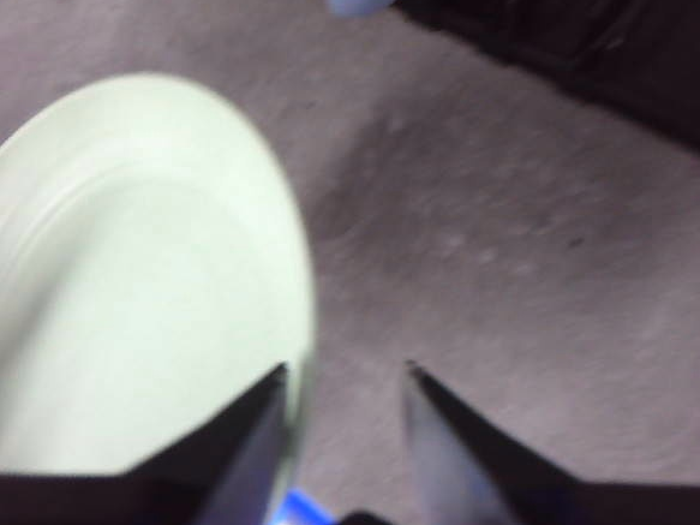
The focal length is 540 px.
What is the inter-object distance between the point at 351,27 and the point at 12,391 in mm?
326

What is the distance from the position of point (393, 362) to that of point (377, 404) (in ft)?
0.109

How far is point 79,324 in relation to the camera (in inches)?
7.62

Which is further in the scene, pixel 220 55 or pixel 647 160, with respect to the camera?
pixel 220 55

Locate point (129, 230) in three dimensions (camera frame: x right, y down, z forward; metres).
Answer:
(-0.078, -0.011, 0.192)

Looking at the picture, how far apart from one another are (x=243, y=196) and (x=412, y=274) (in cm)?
23.9

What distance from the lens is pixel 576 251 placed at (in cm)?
34.6

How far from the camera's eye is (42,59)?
1.687 feet

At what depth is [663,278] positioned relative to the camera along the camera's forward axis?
0.328 m

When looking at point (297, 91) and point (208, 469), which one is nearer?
point (208, 469)

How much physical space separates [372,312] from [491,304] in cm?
8.5

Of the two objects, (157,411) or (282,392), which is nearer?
(282,392)

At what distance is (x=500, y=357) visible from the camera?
14.23 inches

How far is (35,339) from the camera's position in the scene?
0.201 m

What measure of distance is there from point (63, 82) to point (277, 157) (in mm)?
237

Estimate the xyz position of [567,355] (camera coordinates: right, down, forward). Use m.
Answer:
(0.139, 0.059, 0.347)

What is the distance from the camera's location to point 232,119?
0.533 feet

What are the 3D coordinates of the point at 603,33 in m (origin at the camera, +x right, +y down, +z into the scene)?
(0.154, -0.139, 0.331)

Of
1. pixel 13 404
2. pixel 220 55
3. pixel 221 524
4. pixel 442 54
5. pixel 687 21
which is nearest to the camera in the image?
pixel 221 524

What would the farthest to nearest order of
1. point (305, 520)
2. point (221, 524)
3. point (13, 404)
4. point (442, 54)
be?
point (305, 520) → point (442, 54) → point (13, 404) → point (221, 524)

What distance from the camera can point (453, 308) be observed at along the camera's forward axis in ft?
1.226

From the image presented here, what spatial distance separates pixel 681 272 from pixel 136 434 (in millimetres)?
311

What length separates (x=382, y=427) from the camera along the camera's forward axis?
38.9 centimetres
